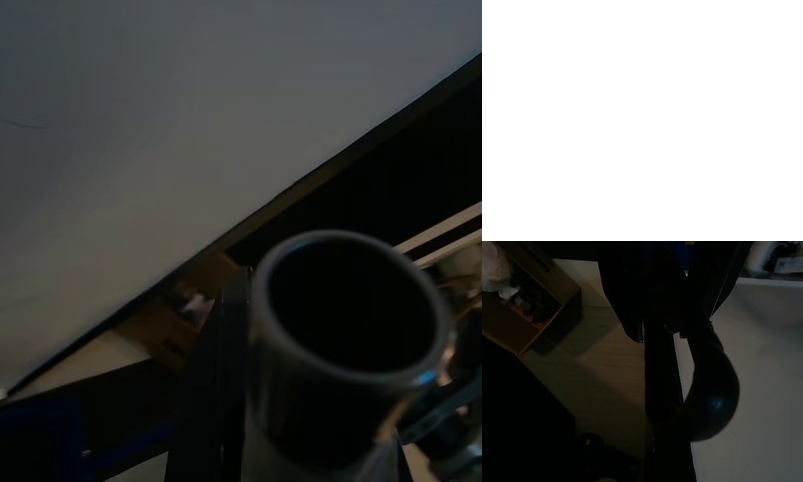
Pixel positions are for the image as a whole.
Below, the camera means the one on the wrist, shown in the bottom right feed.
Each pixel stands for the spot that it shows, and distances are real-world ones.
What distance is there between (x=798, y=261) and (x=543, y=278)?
714mm

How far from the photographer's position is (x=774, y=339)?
0.346 meters

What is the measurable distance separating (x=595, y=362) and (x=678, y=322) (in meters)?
0.811

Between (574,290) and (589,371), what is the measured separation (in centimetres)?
35.0

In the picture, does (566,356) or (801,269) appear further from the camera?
(566,356)

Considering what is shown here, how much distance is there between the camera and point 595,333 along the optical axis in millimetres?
785

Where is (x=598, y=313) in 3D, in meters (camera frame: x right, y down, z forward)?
(-0.170, -0.191, 0.749)

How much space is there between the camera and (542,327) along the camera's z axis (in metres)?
0.731

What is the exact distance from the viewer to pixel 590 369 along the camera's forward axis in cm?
86.8

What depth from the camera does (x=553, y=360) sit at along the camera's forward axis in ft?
2.777

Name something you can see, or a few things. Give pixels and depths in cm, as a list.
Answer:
- dark handle (659,367): 6.6 cm

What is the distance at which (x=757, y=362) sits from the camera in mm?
296

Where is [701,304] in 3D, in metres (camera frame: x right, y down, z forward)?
(0.021, -0.021, 0.069)

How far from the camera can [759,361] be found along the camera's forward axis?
0.298 meters

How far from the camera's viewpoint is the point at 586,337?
79.4 cm

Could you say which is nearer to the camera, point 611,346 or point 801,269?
point 801,269

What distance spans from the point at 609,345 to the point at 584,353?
0.374 feet

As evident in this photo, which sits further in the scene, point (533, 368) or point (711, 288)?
point (533, 368)
